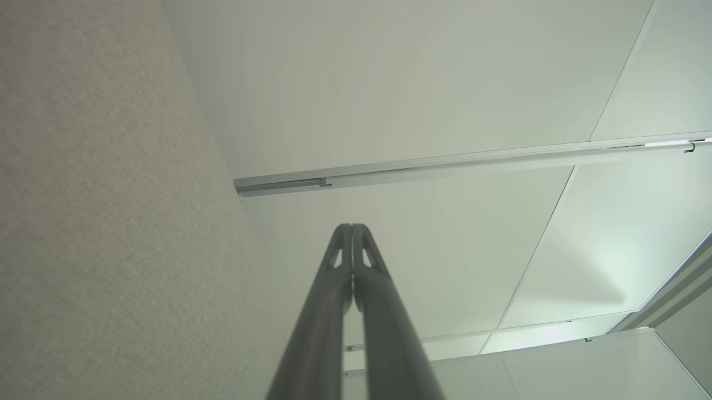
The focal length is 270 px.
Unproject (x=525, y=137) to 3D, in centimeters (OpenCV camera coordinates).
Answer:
(39.6, -13.0, 62.7)

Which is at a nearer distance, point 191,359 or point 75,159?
point 75,159

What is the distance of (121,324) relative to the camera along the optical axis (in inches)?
7.00

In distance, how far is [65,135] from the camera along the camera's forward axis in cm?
15.4

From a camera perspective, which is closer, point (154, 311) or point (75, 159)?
point (75, 159)

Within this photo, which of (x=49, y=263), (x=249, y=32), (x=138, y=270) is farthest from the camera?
(x=249, y=32)

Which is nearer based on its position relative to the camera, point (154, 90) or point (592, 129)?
point (154, 90)

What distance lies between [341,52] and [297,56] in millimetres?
83

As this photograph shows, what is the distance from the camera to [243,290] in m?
0.390

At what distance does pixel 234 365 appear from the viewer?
1.091 ft

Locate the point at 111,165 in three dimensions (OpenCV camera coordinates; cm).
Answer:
(-16.9, -1.9, 18.5)

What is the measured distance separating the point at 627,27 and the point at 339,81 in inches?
22.47

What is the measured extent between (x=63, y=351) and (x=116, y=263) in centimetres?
5.7

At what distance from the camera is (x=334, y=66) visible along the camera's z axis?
523 millimetres

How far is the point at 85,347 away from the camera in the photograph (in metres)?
0.152

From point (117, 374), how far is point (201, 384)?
0.363ft

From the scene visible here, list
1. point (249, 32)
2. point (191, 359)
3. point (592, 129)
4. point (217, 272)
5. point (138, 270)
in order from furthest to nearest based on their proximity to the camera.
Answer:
point (592, 129)
point (249, 32)
point (217, 272)
point (191, 359)
point (138, 270)

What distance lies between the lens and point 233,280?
355mm

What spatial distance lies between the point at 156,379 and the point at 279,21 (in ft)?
1.723

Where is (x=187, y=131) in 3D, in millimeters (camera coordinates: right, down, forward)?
(-181, -67, 294)

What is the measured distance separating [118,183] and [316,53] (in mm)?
418

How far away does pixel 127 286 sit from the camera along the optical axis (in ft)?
0.615

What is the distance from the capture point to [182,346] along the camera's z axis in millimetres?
238
